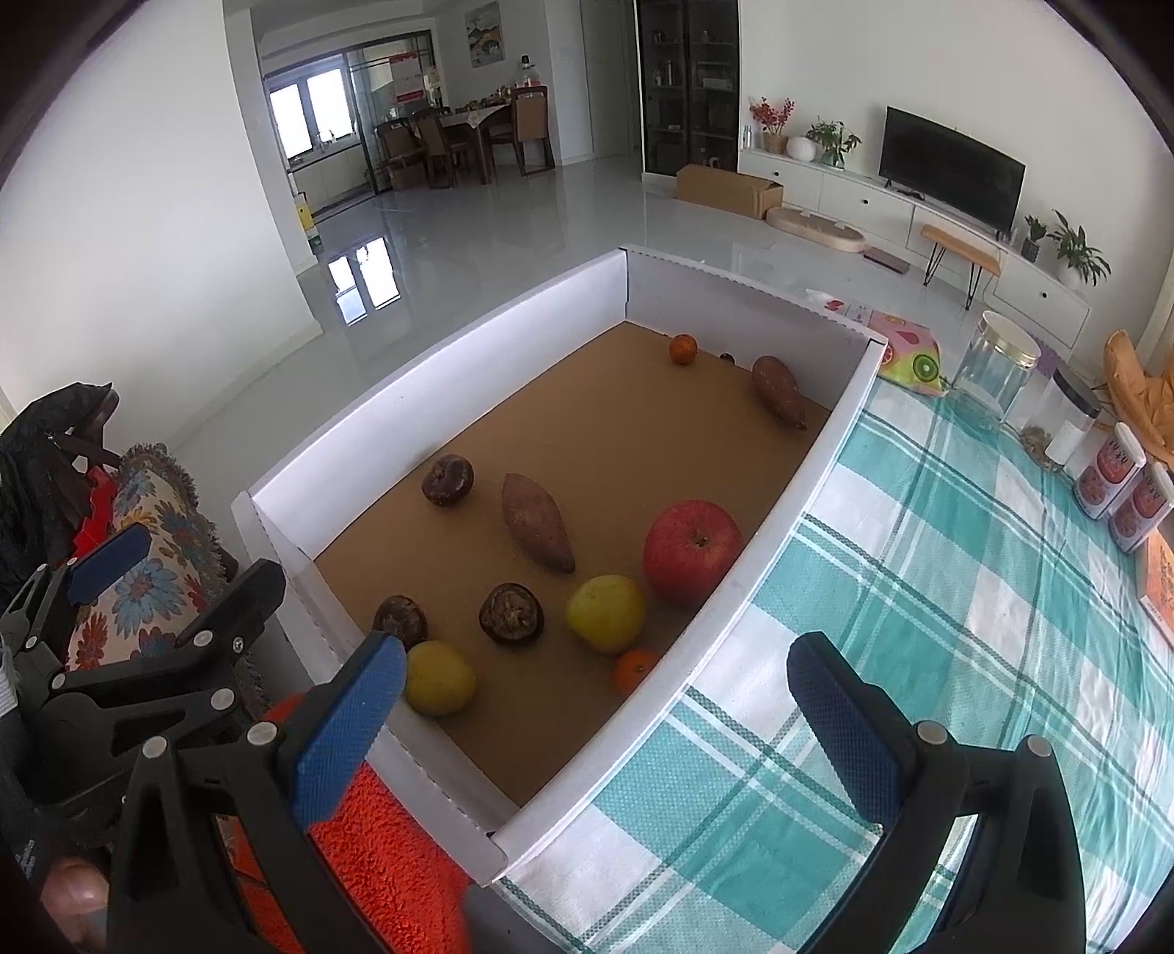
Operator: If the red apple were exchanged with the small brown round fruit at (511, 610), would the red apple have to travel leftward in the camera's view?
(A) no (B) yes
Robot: (B)
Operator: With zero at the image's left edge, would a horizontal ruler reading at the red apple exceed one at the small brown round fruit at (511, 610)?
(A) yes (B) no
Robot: (A)
